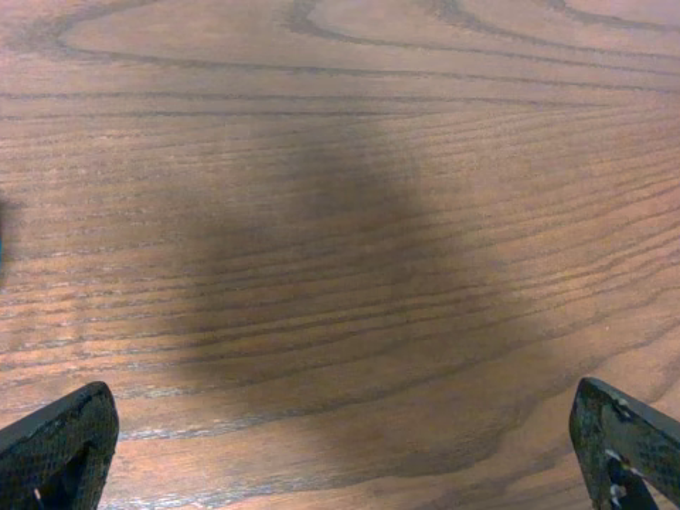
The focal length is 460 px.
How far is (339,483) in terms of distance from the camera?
0.616ft

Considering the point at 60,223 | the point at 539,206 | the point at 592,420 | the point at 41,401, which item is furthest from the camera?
the point at 539,206

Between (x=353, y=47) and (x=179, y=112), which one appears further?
(x=353, y=47)

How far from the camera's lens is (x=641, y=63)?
0.306 m

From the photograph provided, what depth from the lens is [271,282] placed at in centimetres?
21.0

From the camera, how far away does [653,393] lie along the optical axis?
0.227 metres

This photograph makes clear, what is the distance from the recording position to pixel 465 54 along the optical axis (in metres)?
0.279

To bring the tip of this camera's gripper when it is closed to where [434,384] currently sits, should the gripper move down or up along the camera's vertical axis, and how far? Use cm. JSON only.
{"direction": "down", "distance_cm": 2.4}

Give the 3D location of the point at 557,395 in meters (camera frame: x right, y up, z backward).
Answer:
(0.103, -0.067, -0.218)

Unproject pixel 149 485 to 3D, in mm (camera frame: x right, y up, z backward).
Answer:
(-73, -89, -175)

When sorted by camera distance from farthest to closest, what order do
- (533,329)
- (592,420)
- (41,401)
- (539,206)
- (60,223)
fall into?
(539,206) → (533,329) → (60,223) → (41,401) → (592,420)

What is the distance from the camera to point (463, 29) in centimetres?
28.6

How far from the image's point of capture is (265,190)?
0.225 m

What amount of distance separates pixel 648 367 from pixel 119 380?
24.9 centimetres

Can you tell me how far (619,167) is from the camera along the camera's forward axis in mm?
272

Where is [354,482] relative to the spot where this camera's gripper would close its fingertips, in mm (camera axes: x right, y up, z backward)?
(7, -59, -94)

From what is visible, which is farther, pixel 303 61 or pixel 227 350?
pixel 303 61

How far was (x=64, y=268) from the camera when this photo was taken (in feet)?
0.640

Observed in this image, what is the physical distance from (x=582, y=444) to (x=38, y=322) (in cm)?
19.7

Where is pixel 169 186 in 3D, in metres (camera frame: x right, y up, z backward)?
(-0.081, 0.033, -0.216)

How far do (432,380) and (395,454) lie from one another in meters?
0.036

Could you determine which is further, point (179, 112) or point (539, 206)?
point (539, 206)

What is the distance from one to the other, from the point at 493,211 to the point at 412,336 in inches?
3.28

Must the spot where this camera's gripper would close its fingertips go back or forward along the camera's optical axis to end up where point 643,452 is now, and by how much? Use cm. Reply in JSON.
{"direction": "back", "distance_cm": 2.1}

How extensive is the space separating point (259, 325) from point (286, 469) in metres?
0.060

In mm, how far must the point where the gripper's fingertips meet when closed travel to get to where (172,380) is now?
117

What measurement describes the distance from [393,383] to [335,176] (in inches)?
4.12
